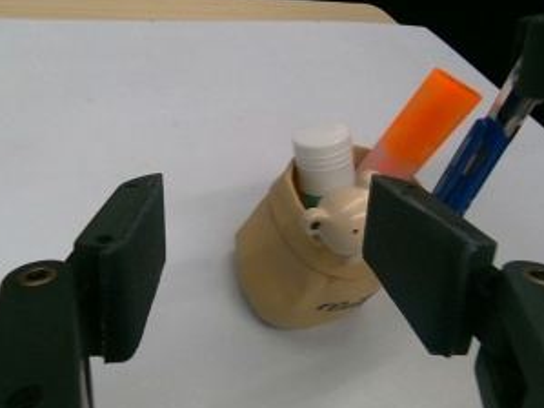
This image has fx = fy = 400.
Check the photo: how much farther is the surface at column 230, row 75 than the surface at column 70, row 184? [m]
About 0.120 m.

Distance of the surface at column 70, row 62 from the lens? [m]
About 0.293 m.

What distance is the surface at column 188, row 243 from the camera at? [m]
About 0.231 m.

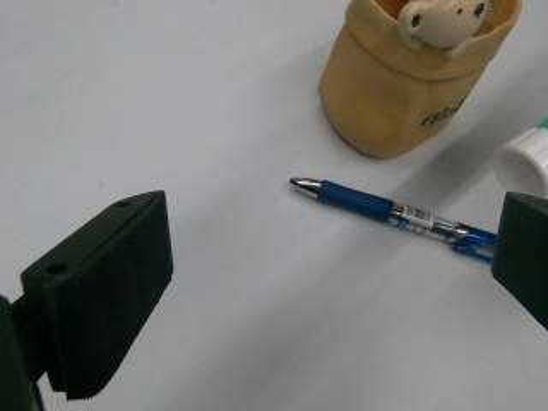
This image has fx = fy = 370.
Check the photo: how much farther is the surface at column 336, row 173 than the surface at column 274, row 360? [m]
About 0.042 m.

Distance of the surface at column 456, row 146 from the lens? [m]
About 0.215 m.

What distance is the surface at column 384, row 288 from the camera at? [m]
About 0.176 m.

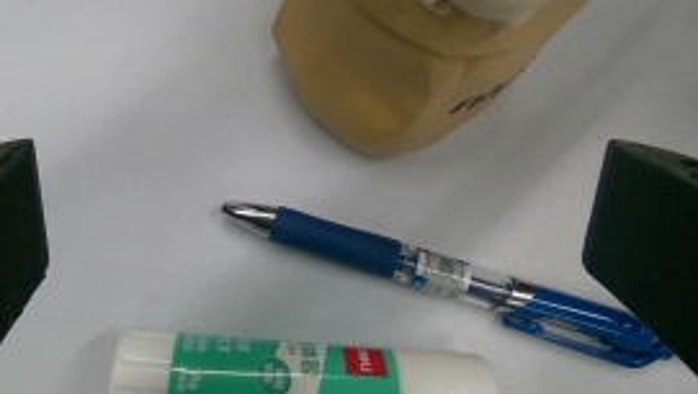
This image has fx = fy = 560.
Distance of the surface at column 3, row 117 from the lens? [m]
About 0.164 m.

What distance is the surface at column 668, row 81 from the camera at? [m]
About 0.224 m.

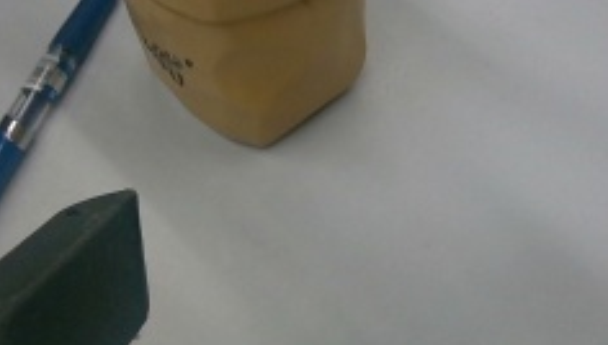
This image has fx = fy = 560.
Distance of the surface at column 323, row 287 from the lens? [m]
About 0.165 m.

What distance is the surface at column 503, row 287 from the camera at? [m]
About 0.160 m.

